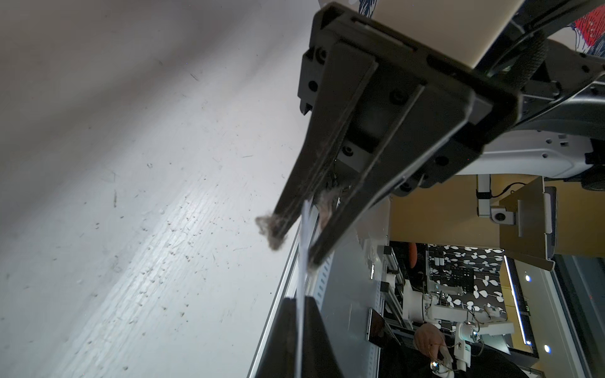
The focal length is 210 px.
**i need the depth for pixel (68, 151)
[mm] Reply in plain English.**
Along the camera's viewing axis, pixel (68, 151) is 131 mm out.

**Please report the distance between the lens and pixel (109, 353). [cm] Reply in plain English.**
Pixel (109, 353) lies at roughly 14.0 cm from the camera.

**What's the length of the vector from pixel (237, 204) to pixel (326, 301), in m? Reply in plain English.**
The distance from pixel (237, 204) to pixel (326, 301) is 0.260 m.

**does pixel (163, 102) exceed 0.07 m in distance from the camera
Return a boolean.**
true

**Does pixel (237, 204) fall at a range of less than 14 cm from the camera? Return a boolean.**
false

